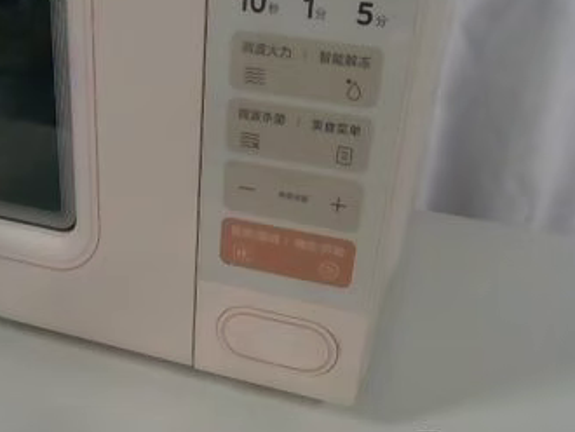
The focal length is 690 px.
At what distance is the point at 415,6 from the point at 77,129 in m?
0.15

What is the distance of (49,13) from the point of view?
27.9cm

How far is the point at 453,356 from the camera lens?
0.39 m

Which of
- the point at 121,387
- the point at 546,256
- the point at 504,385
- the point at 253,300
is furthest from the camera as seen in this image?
the point at 546,256

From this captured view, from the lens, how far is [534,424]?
34.6 centimetres

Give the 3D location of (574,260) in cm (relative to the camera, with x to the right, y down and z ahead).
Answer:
(20.7, 3.2, 50.9)

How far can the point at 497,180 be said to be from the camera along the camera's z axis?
24.68 inches

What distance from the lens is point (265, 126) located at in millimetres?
273

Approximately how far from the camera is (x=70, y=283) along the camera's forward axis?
0.33 m

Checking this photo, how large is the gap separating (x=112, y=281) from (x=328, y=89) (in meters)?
0.14

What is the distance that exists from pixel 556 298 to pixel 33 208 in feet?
1.09

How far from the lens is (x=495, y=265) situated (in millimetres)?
488

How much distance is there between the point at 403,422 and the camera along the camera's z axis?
0.34 m

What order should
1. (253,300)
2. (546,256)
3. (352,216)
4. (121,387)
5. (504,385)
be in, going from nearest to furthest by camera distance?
(352,216) → (253,300) → (121,387) → (504,385) → (546,256)

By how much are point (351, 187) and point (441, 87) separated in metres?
0.37

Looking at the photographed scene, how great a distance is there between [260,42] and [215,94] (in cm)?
2.8

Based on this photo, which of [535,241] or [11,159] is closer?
[11,159]

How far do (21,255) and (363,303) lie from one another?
0.17m

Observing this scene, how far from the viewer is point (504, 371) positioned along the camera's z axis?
0.38 meters

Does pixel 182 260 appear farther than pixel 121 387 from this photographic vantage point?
No

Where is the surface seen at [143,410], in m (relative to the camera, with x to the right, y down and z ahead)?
(-0.069, 0.093, 0.323)

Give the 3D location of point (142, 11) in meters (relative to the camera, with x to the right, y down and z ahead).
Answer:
(-0.057, -0.080, 0.267)

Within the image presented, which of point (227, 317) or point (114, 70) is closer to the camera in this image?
point (114, 70)
